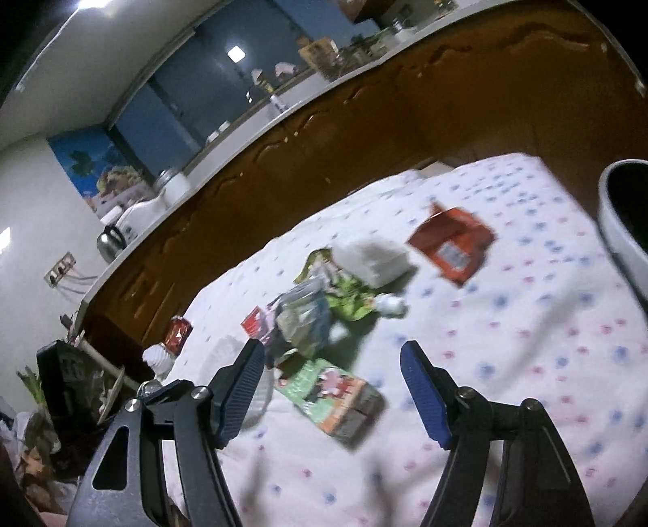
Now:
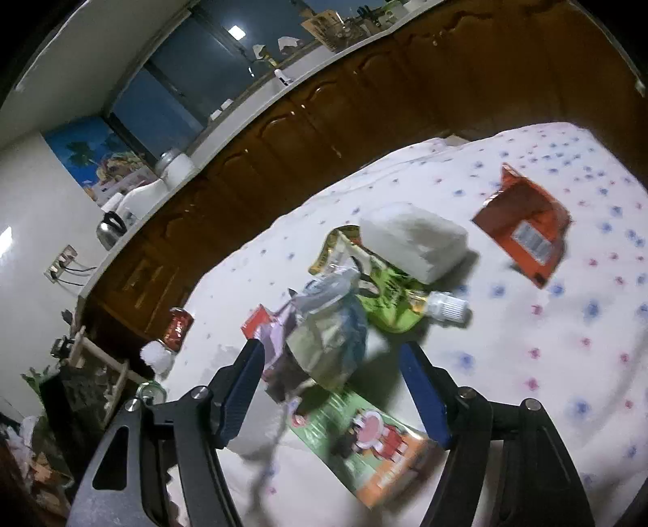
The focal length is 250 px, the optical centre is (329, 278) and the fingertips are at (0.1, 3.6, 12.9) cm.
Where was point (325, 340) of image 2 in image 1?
[301, 319]
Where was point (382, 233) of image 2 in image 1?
[346, 253]
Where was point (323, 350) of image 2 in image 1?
[299, 325]
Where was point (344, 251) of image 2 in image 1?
[320, 266]
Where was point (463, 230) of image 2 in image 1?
[403, 250]
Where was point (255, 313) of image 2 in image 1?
[252, 312]
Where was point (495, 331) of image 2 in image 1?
[424, 319]
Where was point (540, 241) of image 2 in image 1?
[459, 255]
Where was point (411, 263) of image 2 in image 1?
[365, 274]
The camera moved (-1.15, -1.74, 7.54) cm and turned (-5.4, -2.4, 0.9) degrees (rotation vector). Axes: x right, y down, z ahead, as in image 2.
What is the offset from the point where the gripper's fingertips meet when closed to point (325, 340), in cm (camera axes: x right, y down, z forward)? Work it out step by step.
Same point in image 1: (301, 319)
Lens distortion: small
Corrected for the turn = (301, 319) rotated by (5.4, 2.4, -0.9) degrees = (312, 295)
Parallax in y = 295 - 340 = -45 px
Pixels from centre = 295 - 278 = 17 px
Depth = (focal length * move down - pixels from centre * move ahead) / parallax = (250 * (-1.74) - 17 * 7.54) / (-45) = (-435 - 128.18) / (-45) = -563.18 / (-45) = 12.5 cm
Right of the camera = (x - centre x) * depth / focal length = (325 - 329) * 12.5 / 250 = -0.2 cm
Down from the camera = (y - centre y) * depth / focal length = (340 - 278) * 12.5 / 250 = 3.1 cm
From the fingertips = (right, down, depth) - fingertips = (-0.2, 3.1, 12.5) - (0.1, 3.6, 12.9) = (-0.3, -0.5, -0.4) cm
Would the fingertips close on that exact spot? yes
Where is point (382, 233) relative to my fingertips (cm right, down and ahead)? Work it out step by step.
Same point in image 1: (346, 253)
Lens distortion: small
Corrected for the turn = (346, 253) rotated by (5.4, 2.4, -0.9) degrees = (356, 228)
Parallax in x = 356 - 382 = -26 px
Pixels from centre = 356 - 329 = 27 px
Depth = (focal length * move right - pixels from centre * move ahead) / parallax = (250 * (-1.15) - 27 * 7.54) / (-26) = (-287.5 - 203.58) / (-26) = -491.08 / (-26) = 18.9 cm
Right of the camera ~ 4.2 cm
Down from the camera ~ -3.5 cm
From the fingertips = (right, down, depth) - fingertips = (4.2, -3.5, 18.9) - (0.1, 3.6, 12.9) = (4.1, -7.1, 6.0) cm
Would the fingertips close on that exact spot? no
